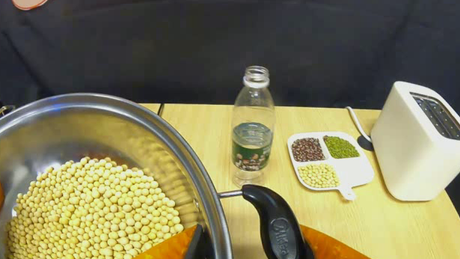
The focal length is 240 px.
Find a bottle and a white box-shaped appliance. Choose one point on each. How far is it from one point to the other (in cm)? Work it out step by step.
Bottle: pixel (251, 123), depth ≈ 29.4 cm
White box-shaped appliance: pixel (424, 141), depth ≈ 28.1 cm
Difference in the image plane ≈ 26.4 cm
Depth difference = 29.4 - 28.1 = 1.3 cm
Total distance = sqrt(difference in the image plane^2 + depth difference^2) = sqrt(26.4^2 + 1.3^2) = 26.4 cm
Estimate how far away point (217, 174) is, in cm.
40.9
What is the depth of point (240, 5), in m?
0.484
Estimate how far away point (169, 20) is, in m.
0.480
